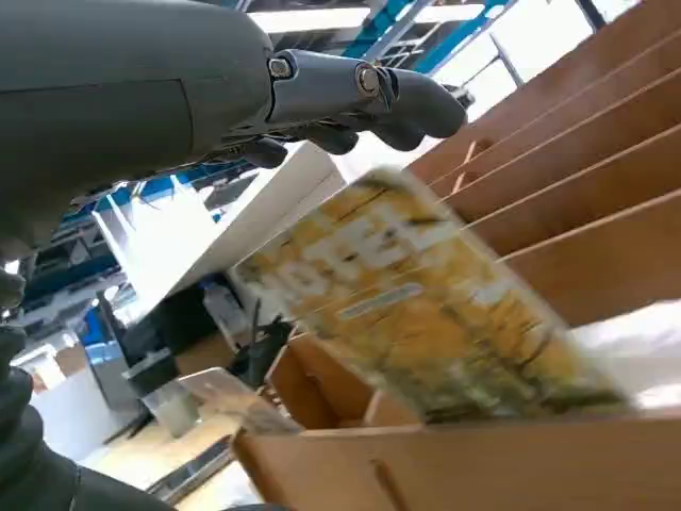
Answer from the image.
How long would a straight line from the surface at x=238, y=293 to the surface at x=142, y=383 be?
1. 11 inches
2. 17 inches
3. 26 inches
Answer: 1.
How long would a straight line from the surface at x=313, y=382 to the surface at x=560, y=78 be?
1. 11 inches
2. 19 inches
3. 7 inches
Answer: 3.
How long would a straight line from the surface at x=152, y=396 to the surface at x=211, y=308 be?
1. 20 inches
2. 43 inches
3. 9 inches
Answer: 3.
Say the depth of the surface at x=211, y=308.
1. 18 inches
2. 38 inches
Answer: 2.
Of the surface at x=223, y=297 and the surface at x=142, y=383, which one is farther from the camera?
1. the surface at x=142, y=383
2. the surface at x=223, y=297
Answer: 2.
